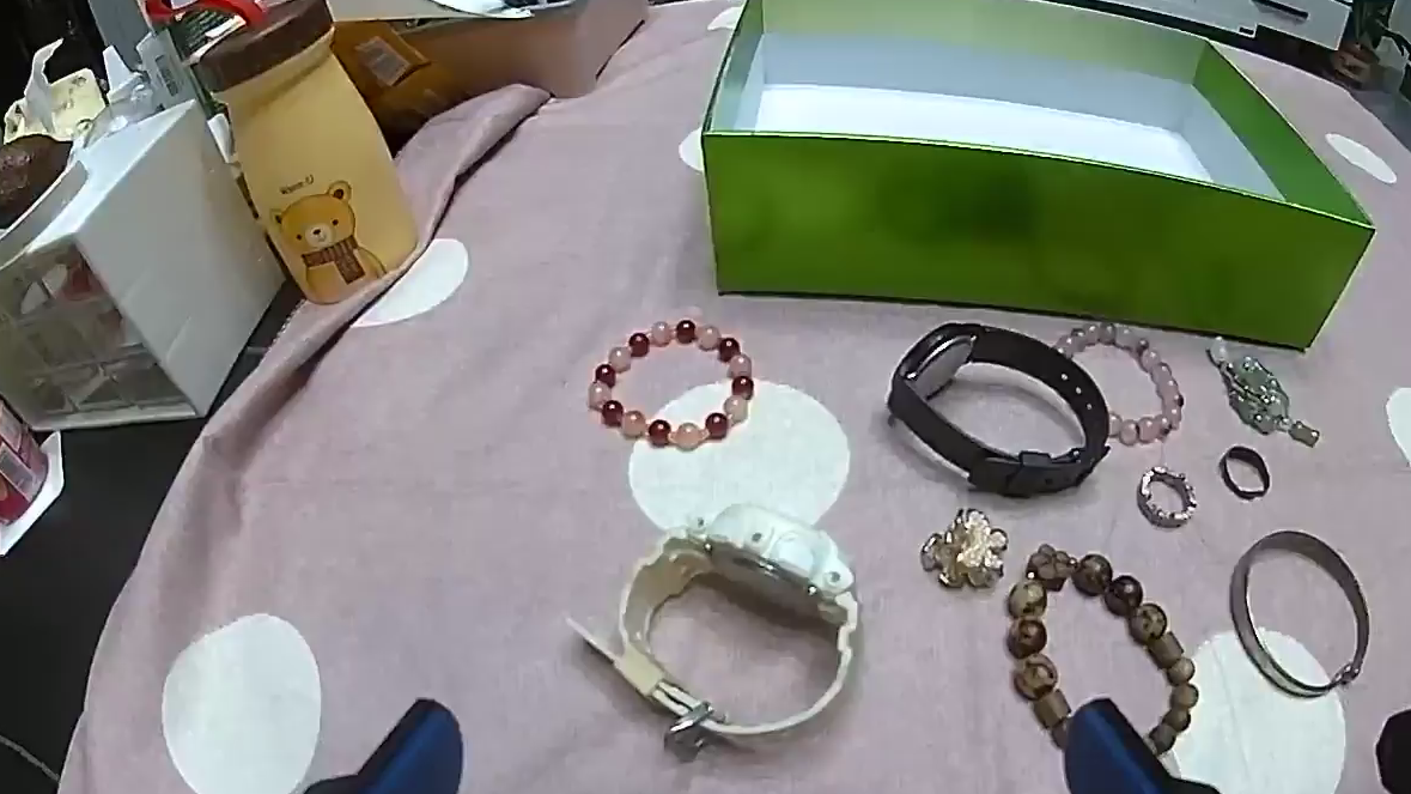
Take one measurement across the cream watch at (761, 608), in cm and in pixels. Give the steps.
True span ≈ 6.1 cm
Edge pixels: (647, 699), (837, 549)
Apparent span = sqrt((837 - 647)^2 + (699 - 549)^2) = 242 px
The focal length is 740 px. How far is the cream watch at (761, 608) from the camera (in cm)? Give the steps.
Distance from the camera = focal length * true span / apparent span = 740 * 6.1 / 242 = 18.7 cm
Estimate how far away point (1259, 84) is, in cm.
45.8
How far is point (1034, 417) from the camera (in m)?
0.249
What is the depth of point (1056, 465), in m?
0.215
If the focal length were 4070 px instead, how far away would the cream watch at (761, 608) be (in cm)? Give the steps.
Distance from the camera = focal length * true span / apparent span = 4070 * 6.1 / 242 = 102.6 cm
